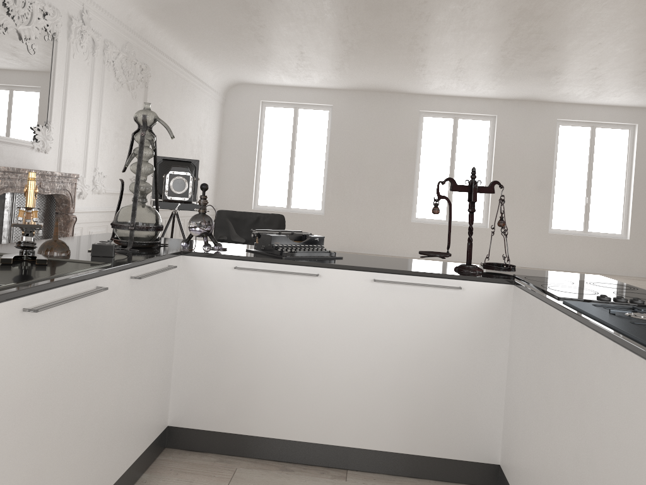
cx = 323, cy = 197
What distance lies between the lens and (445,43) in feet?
29.2

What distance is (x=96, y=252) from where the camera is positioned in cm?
207

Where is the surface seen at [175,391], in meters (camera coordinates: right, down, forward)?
(-0.66, 0.86, 2.49)

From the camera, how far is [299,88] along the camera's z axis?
13350 millimetres

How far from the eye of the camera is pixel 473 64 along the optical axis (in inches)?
395

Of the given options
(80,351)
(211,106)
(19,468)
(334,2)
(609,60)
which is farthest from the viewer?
(211,106)

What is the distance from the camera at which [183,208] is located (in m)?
6.06

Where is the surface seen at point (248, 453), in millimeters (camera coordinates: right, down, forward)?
(-327, 1129, 2464)

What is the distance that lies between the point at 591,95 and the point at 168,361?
38.1ft

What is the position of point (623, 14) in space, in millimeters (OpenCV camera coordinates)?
(3832, -2331, 7109)

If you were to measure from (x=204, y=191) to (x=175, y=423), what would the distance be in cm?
105

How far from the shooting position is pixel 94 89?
737 cm

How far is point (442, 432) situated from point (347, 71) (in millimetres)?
9604

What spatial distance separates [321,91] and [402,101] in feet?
6.33

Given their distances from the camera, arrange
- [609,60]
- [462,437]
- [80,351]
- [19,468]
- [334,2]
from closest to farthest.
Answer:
1. [19,468]
2. [80,351]
3. [462,437]
4. [334,2]
5. [609,60]

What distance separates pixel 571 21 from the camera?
7.50m

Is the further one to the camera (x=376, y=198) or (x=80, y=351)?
(x=376, y=198)

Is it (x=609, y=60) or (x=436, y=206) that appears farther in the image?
(x=609, y=60)

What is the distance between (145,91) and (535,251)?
9.12 metres

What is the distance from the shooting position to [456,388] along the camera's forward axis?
238 cm

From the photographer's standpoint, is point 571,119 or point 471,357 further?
point 571,119

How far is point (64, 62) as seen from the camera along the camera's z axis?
6628mm

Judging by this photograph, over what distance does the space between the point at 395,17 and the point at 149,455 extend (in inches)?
270
